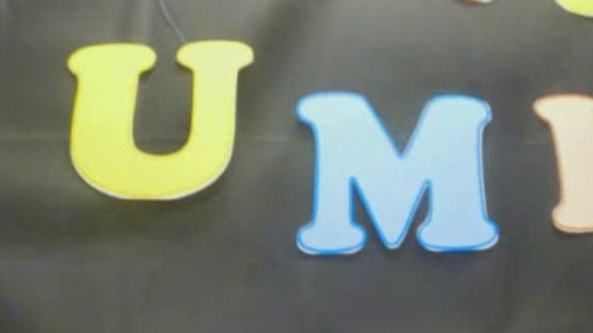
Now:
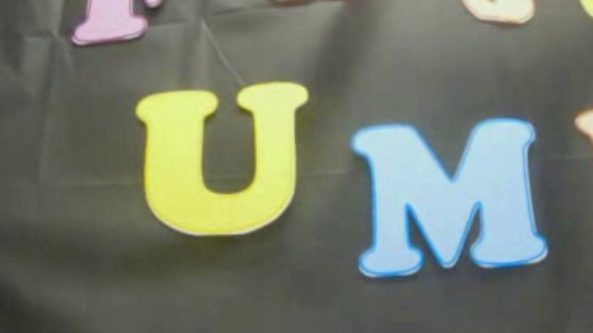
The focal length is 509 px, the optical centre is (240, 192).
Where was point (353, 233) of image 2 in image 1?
[292, 206]
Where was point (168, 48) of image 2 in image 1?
[109, 0]
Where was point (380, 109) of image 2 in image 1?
[330, 77]
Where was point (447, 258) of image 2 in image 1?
[391, 239]
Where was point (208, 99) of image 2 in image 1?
[146, 54]
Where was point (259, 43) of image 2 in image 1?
[206, 1]
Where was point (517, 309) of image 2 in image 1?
[463, 298]
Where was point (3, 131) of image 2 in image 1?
out of view
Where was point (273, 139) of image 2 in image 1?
[212, 100]
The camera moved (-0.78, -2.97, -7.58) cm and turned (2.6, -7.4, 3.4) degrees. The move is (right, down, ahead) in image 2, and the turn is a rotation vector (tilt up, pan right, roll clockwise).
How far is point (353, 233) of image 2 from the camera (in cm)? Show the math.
Same point in image 1: (292, 206)
Lens distortion: too large to triangulate
Depth by eye ~ 93.1 cm
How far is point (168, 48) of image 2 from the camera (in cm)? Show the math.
Same point in image 1: (109, 0)
Lens distortion: too large to triangulate
Depth by eye ~ 110.5 cm
